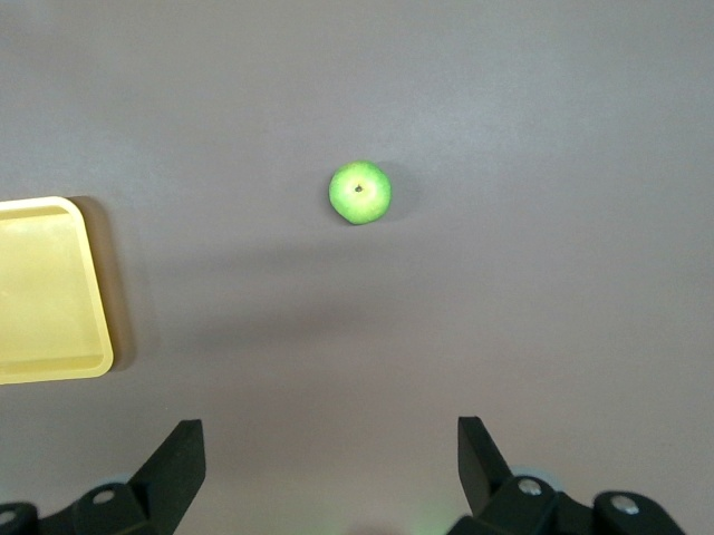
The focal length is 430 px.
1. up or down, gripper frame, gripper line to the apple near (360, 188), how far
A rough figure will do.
up by 114mm
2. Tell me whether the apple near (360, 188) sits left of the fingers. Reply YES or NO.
NO
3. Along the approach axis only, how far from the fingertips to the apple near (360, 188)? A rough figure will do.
366mm
